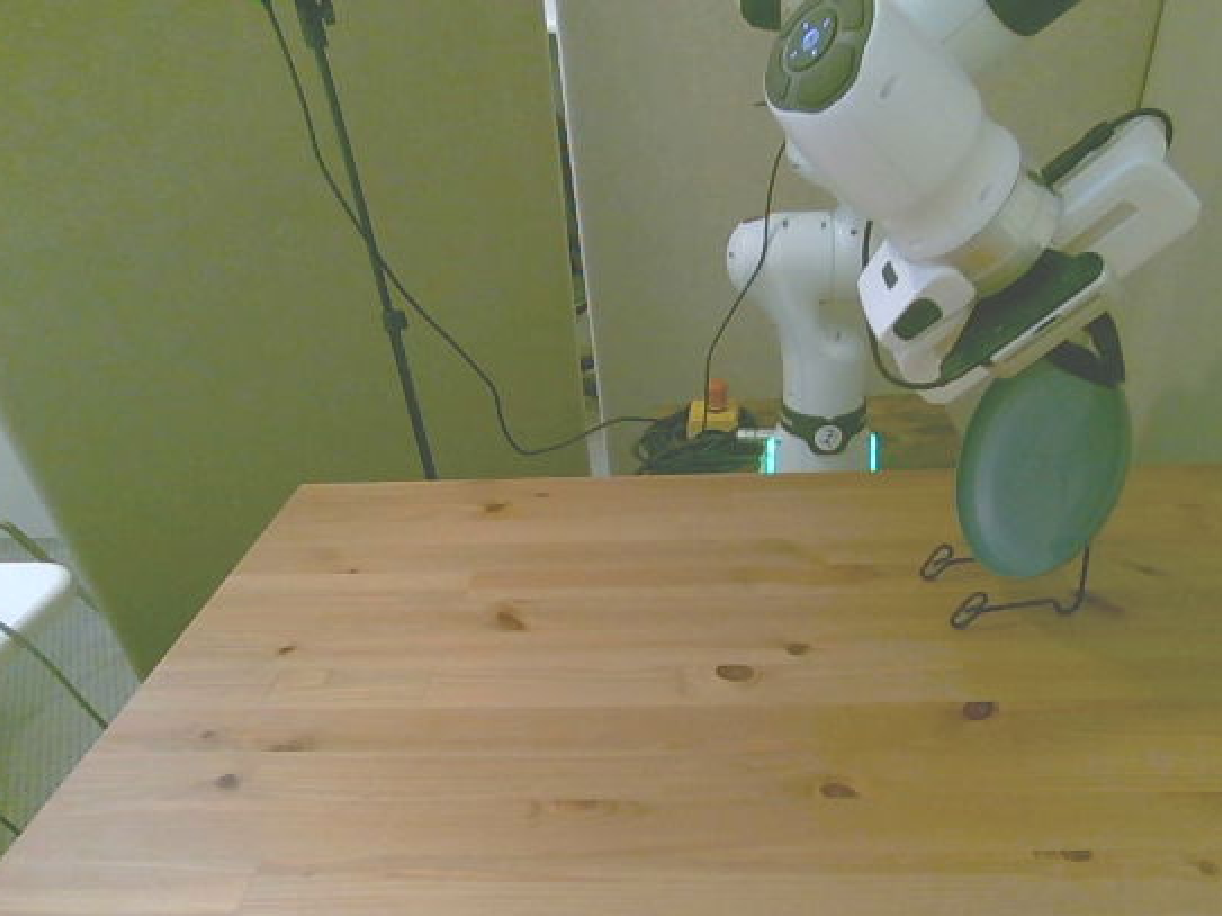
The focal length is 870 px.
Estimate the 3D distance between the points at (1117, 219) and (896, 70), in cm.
18.6
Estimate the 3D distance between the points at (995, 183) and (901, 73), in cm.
8.7
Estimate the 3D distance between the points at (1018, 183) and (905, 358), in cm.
12.9
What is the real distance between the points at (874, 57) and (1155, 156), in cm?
18.8
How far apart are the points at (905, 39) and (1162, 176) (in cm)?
18.5
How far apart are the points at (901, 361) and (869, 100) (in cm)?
18.7
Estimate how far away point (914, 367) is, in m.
0.582
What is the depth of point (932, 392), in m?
0.607
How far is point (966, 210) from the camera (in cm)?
47.3
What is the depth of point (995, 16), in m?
0.463
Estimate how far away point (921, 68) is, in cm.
42.2
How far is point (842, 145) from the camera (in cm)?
43.9
